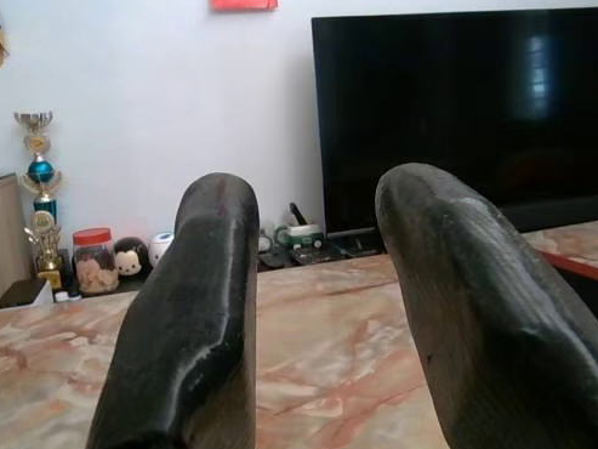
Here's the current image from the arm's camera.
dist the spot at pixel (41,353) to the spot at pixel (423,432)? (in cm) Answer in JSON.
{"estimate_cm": 46.3}
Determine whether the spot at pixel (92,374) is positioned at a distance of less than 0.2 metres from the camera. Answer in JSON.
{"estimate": false}
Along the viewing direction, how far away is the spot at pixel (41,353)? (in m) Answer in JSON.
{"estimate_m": 0.587}
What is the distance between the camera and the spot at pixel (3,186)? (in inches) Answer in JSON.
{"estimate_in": 47.4}
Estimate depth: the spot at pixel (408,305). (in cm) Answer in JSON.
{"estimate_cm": 9.5}
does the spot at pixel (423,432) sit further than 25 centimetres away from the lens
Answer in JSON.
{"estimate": true}
